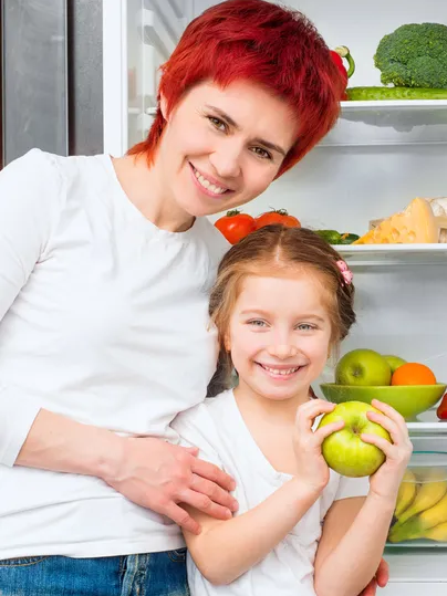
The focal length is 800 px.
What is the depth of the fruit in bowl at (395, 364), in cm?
180.8
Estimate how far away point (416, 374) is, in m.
1.728
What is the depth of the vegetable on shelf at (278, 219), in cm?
172.9
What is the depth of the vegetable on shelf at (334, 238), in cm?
176.9
